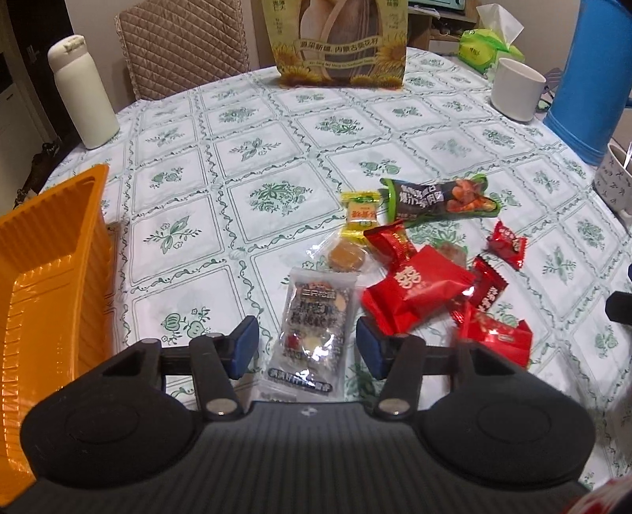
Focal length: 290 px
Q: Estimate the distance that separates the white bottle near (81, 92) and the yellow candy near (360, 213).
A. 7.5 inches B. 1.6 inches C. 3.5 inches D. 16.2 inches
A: D
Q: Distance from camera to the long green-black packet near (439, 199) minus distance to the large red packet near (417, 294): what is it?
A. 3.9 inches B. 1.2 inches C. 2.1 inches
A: C
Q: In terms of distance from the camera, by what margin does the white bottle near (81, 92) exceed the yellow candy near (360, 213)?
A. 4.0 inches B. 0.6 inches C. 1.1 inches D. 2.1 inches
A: D
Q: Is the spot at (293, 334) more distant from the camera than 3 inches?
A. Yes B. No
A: A
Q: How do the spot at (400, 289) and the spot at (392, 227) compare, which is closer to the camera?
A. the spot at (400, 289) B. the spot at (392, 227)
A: A
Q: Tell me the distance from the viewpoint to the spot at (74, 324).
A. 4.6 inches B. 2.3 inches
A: A
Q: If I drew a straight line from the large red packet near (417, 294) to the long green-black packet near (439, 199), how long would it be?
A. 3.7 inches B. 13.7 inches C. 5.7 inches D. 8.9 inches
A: A
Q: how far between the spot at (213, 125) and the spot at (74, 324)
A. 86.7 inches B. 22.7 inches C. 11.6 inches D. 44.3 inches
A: C
